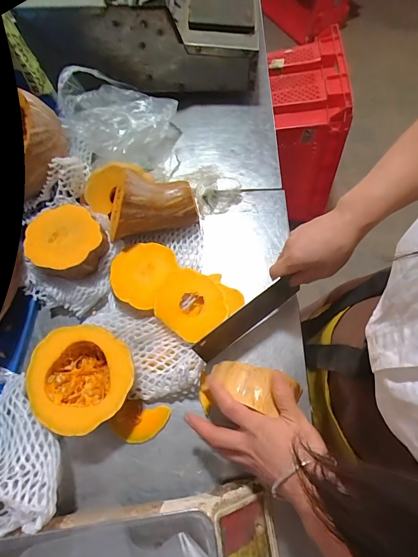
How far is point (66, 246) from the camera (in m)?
0.461
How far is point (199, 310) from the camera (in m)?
0.462
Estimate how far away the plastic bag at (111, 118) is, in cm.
59.3
